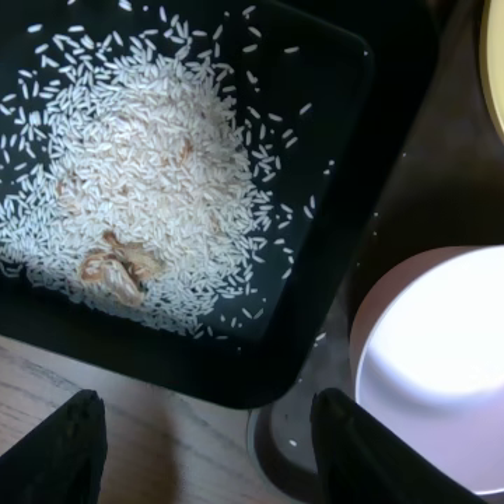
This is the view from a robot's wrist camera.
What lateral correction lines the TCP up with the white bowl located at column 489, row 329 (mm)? right by 153
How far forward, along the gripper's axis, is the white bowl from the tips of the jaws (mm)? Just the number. 129
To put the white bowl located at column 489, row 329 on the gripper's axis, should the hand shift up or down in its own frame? down
